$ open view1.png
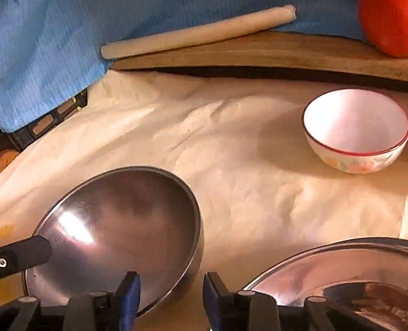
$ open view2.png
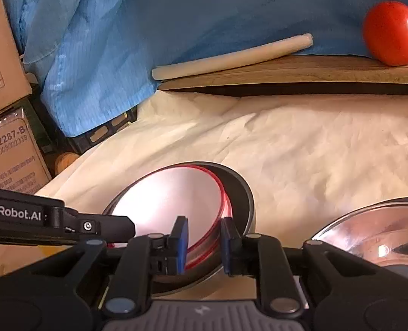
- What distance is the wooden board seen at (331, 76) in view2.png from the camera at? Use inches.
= 10.6
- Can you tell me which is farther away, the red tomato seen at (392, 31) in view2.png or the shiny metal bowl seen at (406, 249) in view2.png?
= red tomato
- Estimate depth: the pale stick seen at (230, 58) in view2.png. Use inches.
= 13.6
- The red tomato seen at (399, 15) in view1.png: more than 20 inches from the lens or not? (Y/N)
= N.
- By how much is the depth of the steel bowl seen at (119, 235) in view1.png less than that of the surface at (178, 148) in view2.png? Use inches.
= 6.4
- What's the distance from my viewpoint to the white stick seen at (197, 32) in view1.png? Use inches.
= 12.8
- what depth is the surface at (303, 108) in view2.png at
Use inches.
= 12.8
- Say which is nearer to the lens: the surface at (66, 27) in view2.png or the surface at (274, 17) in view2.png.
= surface at (66, 27) in view2.png
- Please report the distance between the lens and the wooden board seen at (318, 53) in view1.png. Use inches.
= 10.1
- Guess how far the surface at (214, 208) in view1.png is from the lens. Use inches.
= 9.7
